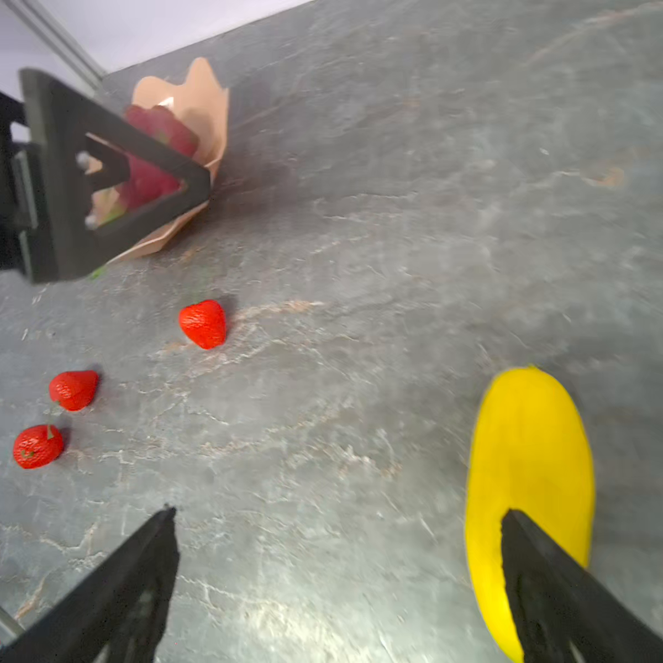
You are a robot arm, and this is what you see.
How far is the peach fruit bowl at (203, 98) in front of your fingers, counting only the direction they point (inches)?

Around 15.9 inches forward.

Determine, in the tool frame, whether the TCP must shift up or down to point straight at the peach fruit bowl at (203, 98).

Shift up.

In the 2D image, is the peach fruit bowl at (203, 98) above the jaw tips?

Yes.

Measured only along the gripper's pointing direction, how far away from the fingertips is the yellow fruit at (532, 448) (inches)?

Estimated 2.5 inches.

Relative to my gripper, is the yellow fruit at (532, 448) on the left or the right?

Right.

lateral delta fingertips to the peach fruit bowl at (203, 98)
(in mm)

Just about 138 millimetres to the left.

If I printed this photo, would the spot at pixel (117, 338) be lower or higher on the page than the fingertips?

The spot at pixel (117, 338) is higher in the photo.

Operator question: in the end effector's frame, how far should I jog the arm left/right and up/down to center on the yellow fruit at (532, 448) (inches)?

It's 3.6 inches to the right and 1.5 inches down in the gripper's frame.

